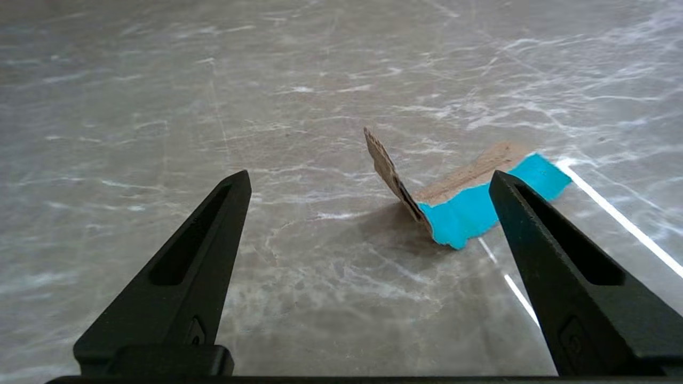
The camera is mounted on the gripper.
What distance separates the turquoise strip @ 469,210 from the camera?
Answer:
15.7 centimetres
How far off is the spot at 183,51 from whoever took this picture?
Answer:
30.7 centimetres
Where along the depth axis is the spot at 160,245, counting from the camera?
Answer:
16.0 centimetres
What is the Euclidean distance between the spot at 160,245 and the turquoise strip @ 469,210?
Answer:
14.4 centimetres
